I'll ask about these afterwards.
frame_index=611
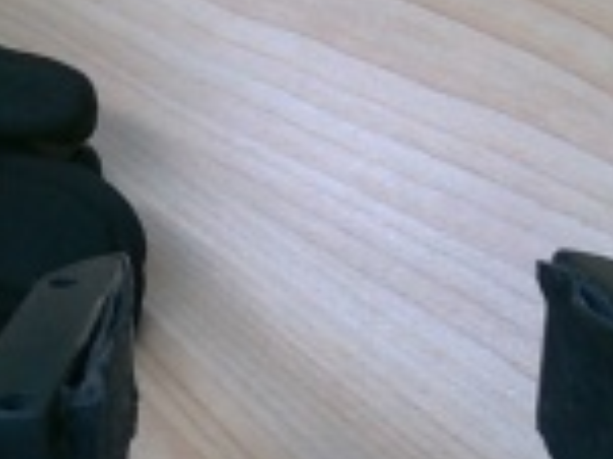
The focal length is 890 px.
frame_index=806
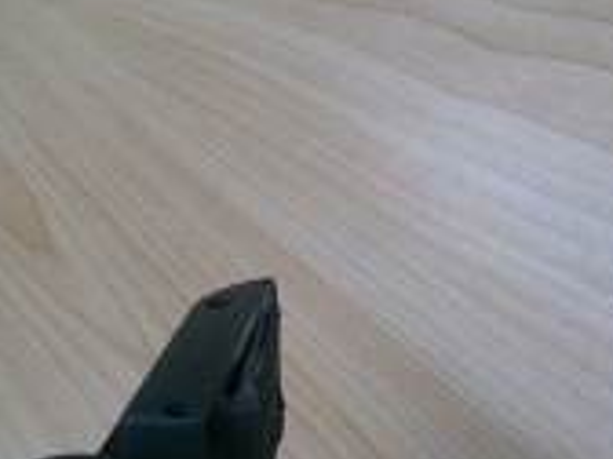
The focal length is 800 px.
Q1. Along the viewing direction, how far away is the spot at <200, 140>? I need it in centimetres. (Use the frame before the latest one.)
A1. 19.0

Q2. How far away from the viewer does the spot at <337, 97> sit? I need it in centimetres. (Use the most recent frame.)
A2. 20.2

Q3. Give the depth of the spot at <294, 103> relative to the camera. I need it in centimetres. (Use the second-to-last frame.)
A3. 19.1

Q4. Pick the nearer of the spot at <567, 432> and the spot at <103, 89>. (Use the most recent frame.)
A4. spot at <567, 432>

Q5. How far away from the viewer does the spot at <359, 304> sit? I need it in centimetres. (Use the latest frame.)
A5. 16.5

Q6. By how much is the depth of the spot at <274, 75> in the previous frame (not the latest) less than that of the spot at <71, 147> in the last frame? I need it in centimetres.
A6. 3.5

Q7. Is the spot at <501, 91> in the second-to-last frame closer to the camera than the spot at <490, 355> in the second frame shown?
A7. No.

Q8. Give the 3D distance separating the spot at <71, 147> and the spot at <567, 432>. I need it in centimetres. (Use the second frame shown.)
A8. 15.9

